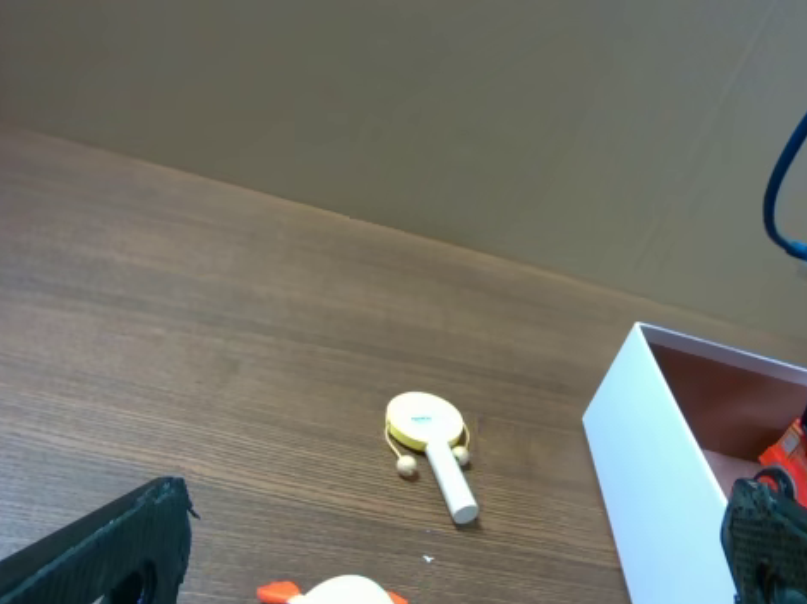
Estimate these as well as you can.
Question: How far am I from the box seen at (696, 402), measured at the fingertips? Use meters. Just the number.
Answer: 0.349

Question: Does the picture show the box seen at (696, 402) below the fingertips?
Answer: no

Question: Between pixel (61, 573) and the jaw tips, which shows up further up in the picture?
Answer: the jaw tips

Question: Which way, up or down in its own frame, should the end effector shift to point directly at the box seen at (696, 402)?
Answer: down

